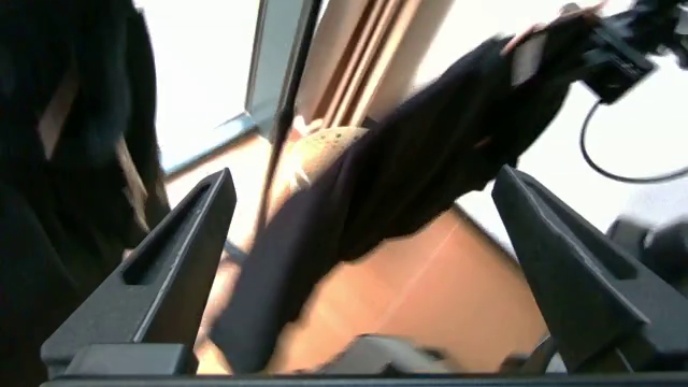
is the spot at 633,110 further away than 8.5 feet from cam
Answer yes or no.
No

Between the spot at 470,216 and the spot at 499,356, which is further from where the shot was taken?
The spot at 470,216

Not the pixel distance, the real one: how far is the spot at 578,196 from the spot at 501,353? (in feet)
2.3 feet

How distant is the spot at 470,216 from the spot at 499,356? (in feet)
2.1 feet

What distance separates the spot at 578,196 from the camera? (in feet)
4.2 feet

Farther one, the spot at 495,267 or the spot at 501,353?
The spot at 495,267

